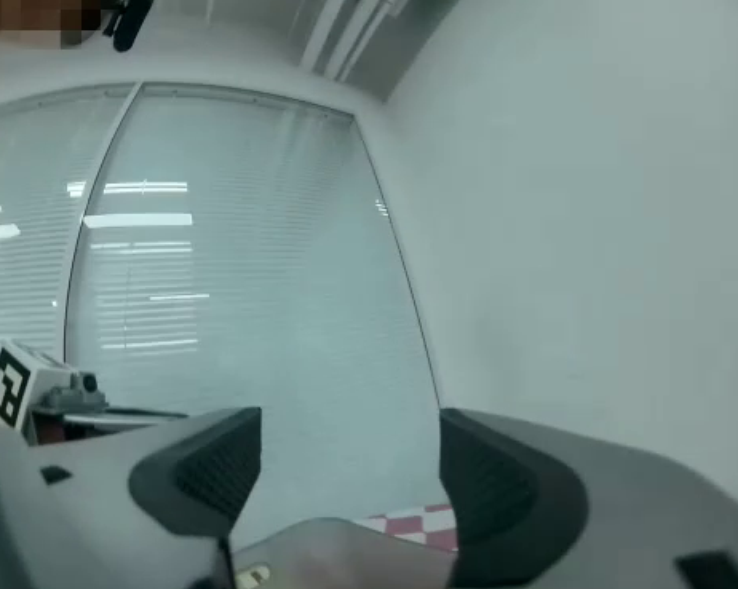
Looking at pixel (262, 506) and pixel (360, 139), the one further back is pixel (360, 139).
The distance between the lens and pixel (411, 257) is 99 centimetres.
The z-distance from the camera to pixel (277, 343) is 61 centimetres.
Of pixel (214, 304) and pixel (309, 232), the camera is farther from pixel (309, 232).
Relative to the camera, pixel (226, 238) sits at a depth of 62 centimetres.
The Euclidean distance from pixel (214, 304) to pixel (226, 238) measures 20 centimetres.
